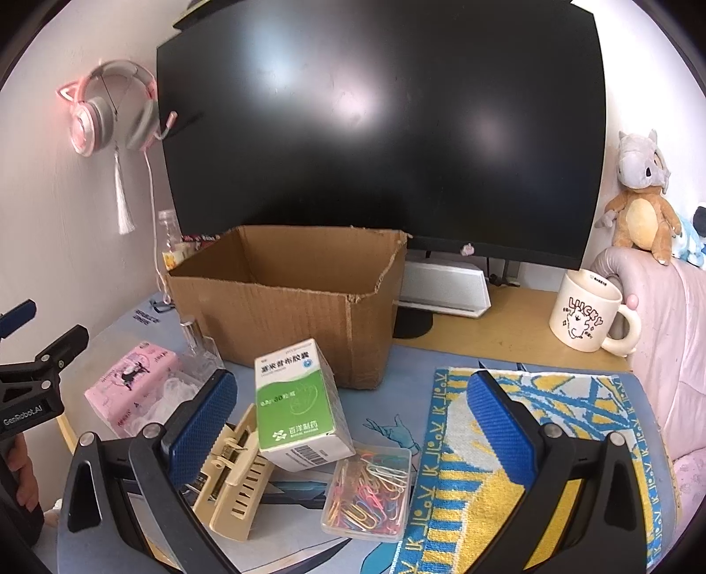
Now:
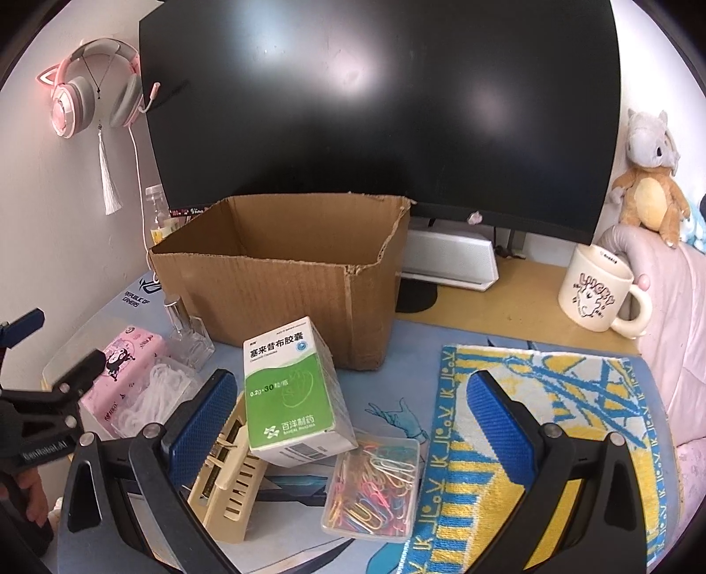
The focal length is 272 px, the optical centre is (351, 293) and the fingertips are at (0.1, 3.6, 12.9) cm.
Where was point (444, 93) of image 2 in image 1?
[440, 133]
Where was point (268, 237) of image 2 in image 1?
[276, 265]
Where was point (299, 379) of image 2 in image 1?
[305, 391]
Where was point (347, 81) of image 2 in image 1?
[350, 123]
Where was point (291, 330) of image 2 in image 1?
[298, 350]
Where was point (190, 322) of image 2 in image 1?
[203, 342]
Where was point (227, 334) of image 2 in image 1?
[237, 354]
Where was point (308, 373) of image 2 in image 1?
[313, 386]
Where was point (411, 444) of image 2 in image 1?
[404, 453]
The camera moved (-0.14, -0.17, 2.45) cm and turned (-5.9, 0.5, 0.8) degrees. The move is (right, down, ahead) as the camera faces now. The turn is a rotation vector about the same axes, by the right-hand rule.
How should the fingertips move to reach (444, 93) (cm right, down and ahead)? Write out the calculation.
Same point in image 1: (440, 133)
Lens distortion: too large to triangulate
Depth ≈ 19.6 cm
Right of the camera ≈ 8.8 cm
Down from the camera ≈ -19.0 cm
Offset = (right, down, depth) - fingertips = (8.8, -19.0, 19.6) - (0.1, 3.6, 12.9) = (8.7, -22.6, 6.7) cm
If I closed now, would that point be between the fingertips? no
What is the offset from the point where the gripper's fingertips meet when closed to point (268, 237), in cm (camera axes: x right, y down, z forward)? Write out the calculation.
Same point in image 1: (276, 265)
Lens distortion: small
Corrected for the turn = (276, 265) rotated by (5.9, -0.5, -0.8) degrees = (272, 237)
Shift in x = 272 - 268 = 4 px, too small to triangulate
Depth ≈ 33.9 cm
Right of the camera ≈ -10.8 cm
Down from the camera ≈ -7.4 cm
Offset = (right, down, depth) - fingertips = (-10.8, -7.4, 33.9) - (0.1, 3.6, 12.9) = (-10.9, -11.0, 21.0) cm
If I closed now, would that point be between the fingertips? no
